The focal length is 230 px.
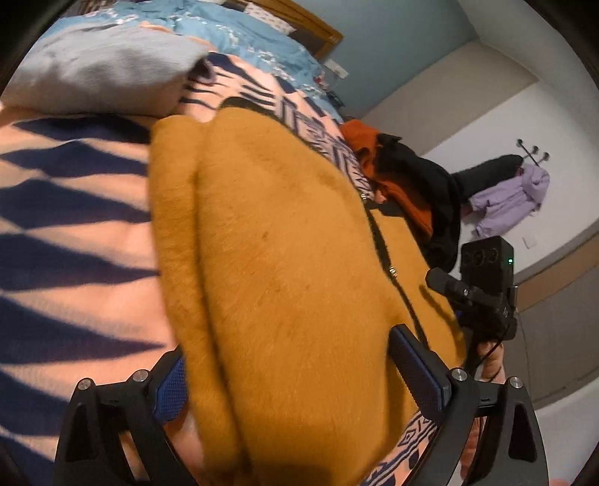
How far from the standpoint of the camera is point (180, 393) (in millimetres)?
77

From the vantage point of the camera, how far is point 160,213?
10.1cm

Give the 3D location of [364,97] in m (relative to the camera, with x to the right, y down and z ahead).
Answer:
(0.692, -1.764, 1.938)

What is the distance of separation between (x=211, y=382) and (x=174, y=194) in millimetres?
92

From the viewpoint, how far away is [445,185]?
38.1cm

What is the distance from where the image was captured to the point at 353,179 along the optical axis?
331mm

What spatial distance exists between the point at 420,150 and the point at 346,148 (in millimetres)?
1736

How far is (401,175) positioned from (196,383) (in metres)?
0.402

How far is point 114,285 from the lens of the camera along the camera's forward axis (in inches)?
3.40

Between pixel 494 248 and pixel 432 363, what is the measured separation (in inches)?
7.35

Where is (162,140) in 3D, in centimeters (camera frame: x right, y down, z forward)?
(-8.5, -7.5, 10.8)

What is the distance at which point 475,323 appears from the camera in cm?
17.2

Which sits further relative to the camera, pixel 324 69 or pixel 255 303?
pixel 324 69

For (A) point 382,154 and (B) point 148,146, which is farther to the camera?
(A) point 382,154

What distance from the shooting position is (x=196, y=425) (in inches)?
3.17

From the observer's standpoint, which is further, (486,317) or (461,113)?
(461,113)

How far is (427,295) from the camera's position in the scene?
7.24 inches
